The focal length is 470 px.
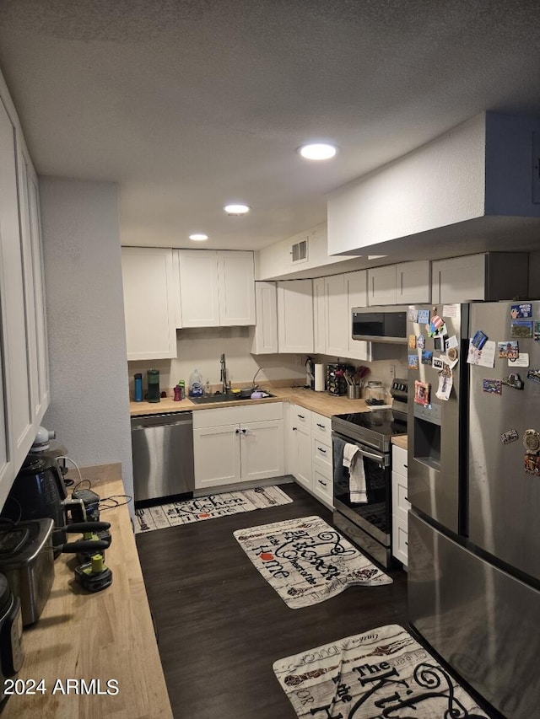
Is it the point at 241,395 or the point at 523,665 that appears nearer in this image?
the point at 523,665

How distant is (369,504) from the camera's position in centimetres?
309

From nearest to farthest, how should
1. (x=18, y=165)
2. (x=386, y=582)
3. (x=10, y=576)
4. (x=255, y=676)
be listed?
(x=10, y=576)
(x=18, y=165)
(x=255, y=676)
(x=386, y=582)

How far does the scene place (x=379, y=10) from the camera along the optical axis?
103 cm

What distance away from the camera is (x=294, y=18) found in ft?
3.45

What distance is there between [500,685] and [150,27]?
8.25 feet

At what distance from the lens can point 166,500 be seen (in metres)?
4.21

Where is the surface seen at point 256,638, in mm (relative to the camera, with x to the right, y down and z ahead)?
(-72, 1435, 2393)

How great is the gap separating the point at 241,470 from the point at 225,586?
1.56 metres

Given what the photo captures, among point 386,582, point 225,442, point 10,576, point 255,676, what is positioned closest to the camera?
point 10,576

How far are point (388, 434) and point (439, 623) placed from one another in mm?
1075

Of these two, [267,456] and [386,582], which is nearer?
[386,582]

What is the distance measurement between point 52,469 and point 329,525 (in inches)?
96.5

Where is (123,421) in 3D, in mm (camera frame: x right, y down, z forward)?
(-769, 328, 2447)

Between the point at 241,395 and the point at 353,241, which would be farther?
the point at 241,395

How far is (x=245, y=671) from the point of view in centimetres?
217

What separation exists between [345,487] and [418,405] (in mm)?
1300

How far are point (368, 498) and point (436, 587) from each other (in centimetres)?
91

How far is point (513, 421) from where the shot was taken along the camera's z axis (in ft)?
5.68

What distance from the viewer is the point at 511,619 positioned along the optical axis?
1.78 metres

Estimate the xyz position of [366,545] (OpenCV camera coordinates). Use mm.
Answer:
(654, 1263, 3154)

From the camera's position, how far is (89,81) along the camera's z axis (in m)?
1.33

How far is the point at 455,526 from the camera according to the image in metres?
2.04
